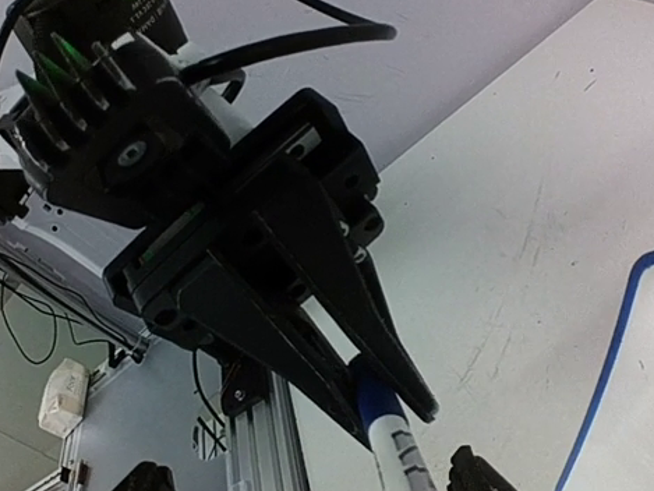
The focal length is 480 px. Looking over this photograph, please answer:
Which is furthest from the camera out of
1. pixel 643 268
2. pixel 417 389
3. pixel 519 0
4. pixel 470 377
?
pixel 519 0

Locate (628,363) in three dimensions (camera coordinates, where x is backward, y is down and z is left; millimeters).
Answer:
(-187, 54, -139)

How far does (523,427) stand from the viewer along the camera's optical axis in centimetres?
34.4

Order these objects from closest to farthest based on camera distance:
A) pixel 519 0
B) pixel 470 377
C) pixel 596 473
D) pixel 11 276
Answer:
pixel 596 473, pixel 470 377, pixel 519 0, pixel 11 276

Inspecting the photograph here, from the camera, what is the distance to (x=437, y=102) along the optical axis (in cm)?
68.3

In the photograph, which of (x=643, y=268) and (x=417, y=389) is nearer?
(x=417, y=389)

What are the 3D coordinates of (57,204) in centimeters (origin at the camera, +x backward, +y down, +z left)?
(-8.2, -0.8, 5.2)

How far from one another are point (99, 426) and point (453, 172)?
28.89 inches

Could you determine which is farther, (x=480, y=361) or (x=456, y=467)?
(x=480, y=361)

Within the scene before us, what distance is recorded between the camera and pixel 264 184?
145 mm

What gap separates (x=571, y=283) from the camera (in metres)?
0.39

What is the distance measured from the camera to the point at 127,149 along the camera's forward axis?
0.09m

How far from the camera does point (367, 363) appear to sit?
134 mm

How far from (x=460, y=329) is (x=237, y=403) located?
28.4cm

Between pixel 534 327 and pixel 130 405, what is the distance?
25.70 inches

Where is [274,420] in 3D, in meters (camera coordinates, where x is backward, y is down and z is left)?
(-0.518, 0.198, 0.059)

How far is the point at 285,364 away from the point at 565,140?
0.48 metres

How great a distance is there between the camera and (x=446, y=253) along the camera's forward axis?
0.52 m

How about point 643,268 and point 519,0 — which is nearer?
point 643,268

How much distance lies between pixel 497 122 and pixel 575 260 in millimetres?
258

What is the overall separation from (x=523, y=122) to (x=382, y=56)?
0.21m

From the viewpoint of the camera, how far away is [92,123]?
0.243ft

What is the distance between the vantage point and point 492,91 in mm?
636
